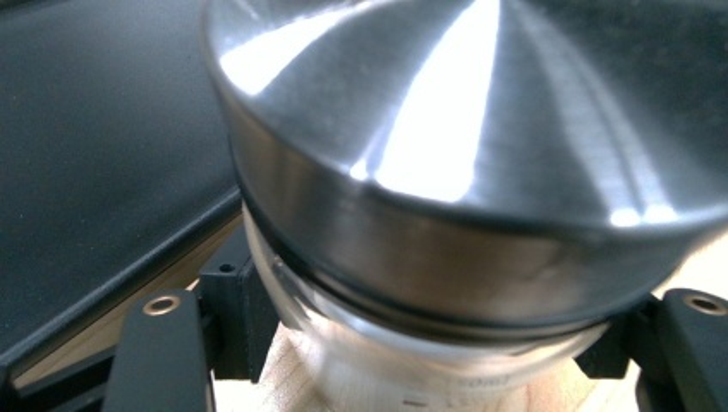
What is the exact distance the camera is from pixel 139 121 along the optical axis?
0.164 metres

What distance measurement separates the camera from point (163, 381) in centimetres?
5.6

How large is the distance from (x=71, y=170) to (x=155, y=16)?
0.116 m

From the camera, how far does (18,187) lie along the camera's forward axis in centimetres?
14.0

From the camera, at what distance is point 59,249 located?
12.6 centimetres

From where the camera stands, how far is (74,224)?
0.435ft

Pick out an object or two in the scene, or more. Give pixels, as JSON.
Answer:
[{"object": "steel-lidded glass jar", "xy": [447, 198]}]

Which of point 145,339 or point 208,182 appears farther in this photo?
point 208,182

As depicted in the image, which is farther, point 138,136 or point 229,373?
point 138,136

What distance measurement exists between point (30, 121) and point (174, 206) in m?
0.086

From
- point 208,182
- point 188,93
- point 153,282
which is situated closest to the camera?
point 153,282

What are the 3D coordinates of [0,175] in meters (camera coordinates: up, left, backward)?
(0.012, 0.140, -0.143)

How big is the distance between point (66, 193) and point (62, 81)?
73mm

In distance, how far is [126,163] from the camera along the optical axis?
0.490 feet

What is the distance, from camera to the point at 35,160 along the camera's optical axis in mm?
148

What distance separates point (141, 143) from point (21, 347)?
0.292 ft

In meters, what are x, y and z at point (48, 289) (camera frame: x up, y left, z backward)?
(-0.026, 0.101, -0.118)

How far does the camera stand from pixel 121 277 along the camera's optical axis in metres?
0.122
